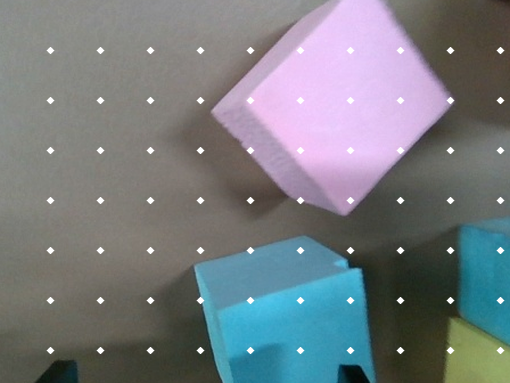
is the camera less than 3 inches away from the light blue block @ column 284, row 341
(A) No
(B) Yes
A
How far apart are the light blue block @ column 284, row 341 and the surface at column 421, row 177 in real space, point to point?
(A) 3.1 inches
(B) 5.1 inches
B
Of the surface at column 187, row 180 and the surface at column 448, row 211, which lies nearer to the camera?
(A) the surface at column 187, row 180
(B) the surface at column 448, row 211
A
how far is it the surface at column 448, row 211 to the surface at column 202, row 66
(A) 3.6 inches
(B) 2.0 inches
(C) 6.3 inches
C
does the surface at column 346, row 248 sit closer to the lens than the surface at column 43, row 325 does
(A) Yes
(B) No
B
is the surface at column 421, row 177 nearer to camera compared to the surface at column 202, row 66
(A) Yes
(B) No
B
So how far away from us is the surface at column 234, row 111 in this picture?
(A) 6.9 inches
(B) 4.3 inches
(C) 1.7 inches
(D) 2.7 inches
A
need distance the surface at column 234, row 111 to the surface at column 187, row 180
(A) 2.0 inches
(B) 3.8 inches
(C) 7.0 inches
A
